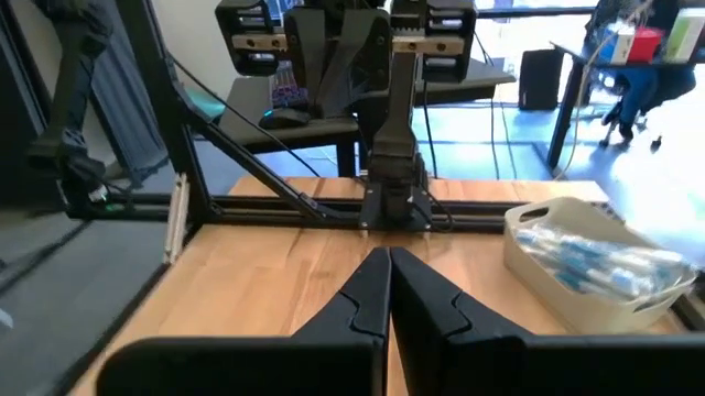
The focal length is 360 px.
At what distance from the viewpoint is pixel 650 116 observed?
10.278 ft

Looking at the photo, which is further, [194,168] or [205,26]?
[205,26]

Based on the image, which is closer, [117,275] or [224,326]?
[224,326]

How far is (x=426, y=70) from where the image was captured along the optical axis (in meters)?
0.28

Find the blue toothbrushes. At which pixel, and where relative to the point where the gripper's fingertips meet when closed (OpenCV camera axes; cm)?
(600,262), offset (30.0, 6.2, 34.3)

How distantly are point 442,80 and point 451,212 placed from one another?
0.41 m

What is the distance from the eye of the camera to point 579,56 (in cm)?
212.4

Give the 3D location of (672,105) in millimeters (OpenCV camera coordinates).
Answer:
(2846, -858, 3197)

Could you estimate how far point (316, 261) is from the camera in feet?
1.87

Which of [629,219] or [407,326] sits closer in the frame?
[407,326]

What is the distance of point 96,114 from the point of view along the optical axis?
2.48 m

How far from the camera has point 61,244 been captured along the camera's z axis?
1940 mm

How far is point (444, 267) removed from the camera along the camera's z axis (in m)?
0.55

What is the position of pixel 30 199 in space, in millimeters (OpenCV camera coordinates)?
(-2094, 1, 2246)

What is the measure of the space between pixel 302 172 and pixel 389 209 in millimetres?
349

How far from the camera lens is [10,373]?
4.275ft

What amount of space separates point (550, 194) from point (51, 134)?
0.90 m

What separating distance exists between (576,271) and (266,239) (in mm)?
473
